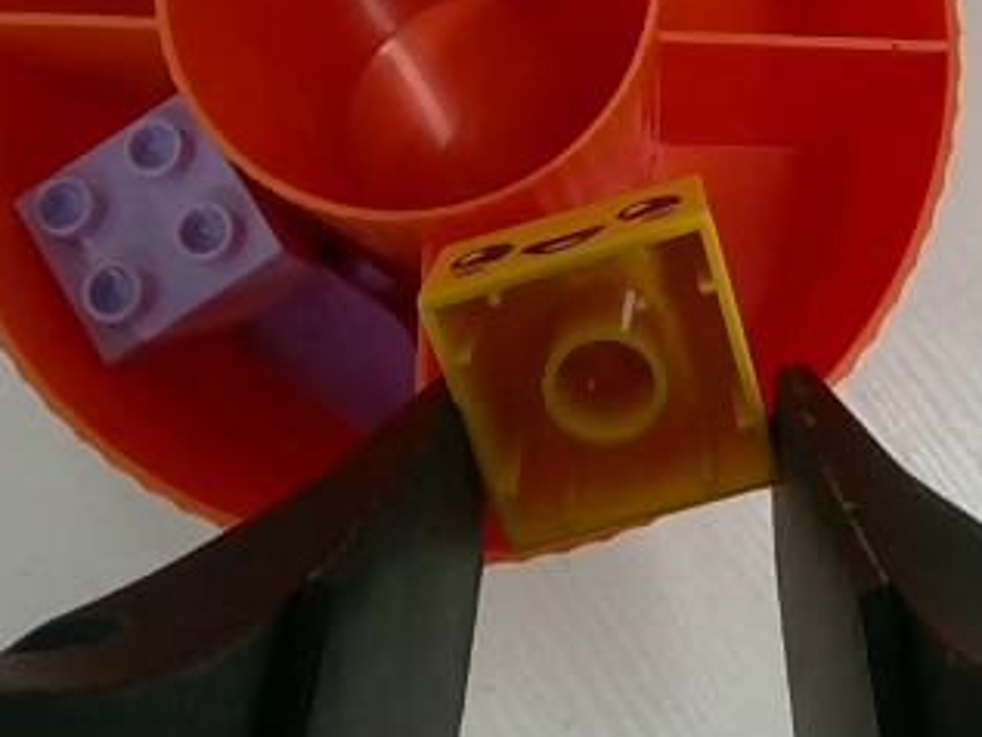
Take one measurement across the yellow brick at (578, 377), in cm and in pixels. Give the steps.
True span ~ 3.0 cm
Opposite edges: (463, 412), (742, 328)
Span in the image = sqrt((742 - 463)**2 + (412 - 328)**2) = 291 px
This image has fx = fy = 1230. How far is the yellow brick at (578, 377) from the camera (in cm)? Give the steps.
Depth = focal length * true span / span in the image = 1230 * 3.0 / 291 = 12.7 cm
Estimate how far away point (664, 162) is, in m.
0.241
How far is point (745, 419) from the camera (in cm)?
12.6
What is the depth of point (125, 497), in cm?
25.4
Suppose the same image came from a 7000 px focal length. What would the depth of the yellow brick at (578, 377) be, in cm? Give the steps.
Depth = focal length * true span / span in the image = 7000 * 3.0 / 291 = 72.2 cm
